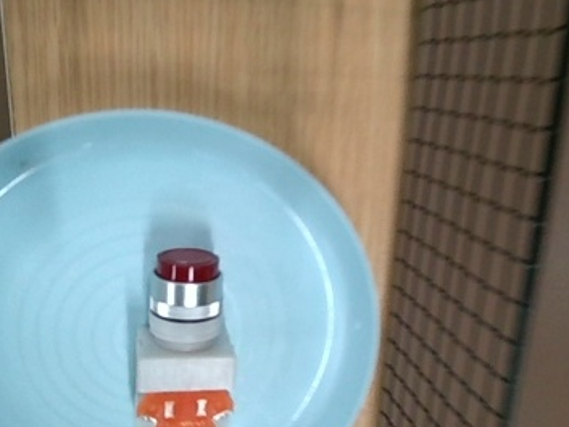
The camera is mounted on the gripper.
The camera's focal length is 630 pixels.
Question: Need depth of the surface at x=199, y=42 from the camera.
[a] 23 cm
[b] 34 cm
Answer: [a]

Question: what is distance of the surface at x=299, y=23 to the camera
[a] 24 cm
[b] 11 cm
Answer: [a]

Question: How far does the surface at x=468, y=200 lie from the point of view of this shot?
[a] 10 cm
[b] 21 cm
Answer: [b]

